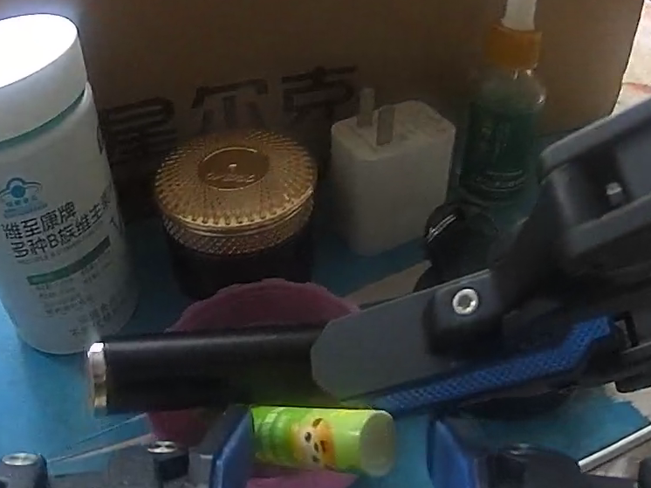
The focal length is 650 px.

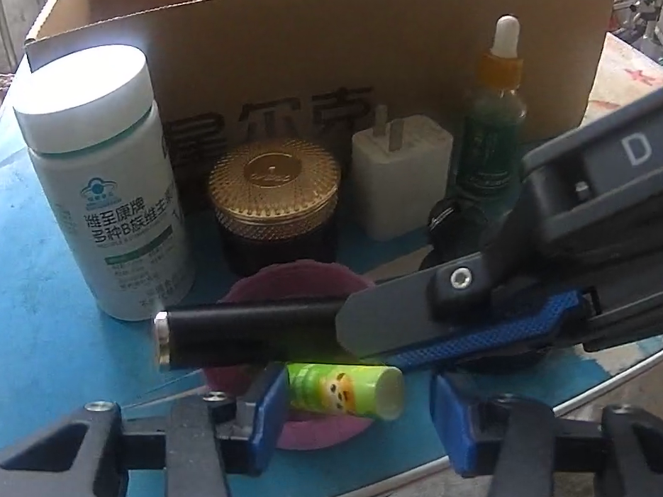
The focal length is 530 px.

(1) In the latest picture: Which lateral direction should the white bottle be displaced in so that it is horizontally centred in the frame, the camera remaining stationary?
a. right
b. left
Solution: a
